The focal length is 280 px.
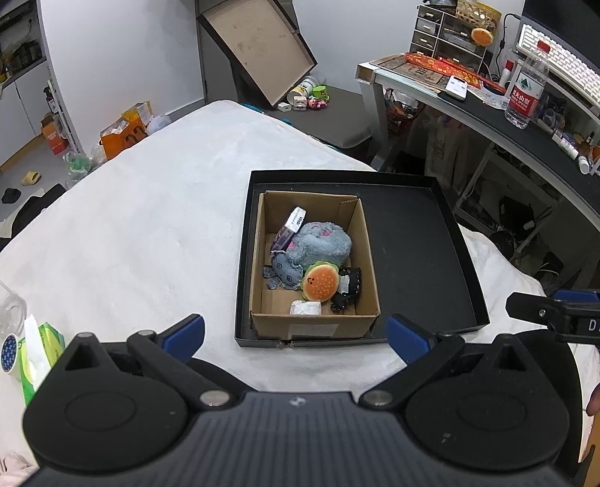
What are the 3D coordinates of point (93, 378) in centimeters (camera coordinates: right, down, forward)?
(-5.5, 3.5, 5.5)

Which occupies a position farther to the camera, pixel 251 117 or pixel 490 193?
pixel 490 193

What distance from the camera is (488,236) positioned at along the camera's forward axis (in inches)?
30.62

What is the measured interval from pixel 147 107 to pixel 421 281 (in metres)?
1.62

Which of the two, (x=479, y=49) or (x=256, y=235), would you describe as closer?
(x=256, y=235)

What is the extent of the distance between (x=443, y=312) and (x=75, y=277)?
0.68m

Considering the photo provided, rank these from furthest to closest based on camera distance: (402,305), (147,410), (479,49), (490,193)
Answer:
(490,193)
(479,49)
(402,305)
(147,410)

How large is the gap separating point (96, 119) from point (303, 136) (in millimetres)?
1287

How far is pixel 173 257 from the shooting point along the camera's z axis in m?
0.45

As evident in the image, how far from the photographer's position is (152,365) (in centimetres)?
6.9

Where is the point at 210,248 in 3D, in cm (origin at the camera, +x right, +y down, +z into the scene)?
(-14.8, -0.2, 46.7)

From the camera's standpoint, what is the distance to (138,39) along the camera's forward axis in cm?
100.8

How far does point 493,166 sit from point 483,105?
46.3cm

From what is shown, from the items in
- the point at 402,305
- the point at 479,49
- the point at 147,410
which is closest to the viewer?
the point at 147,410

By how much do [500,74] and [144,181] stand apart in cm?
101.9

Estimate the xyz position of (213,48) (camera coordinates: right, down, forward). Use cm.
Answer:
(-49.9, -121.2, 129.8)

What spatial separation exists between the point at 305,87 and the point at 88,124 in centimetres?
120.6

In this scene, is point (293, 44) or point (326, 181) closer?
point (326, 181)

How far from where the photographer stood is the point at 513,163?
1.970 feet

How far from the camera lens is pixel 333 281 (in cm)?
37.8

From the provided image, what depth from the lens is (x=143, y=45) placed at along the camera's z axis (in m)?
1.05

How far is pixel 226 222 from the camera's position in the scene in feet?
1.65

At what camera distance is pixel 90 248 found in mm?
456
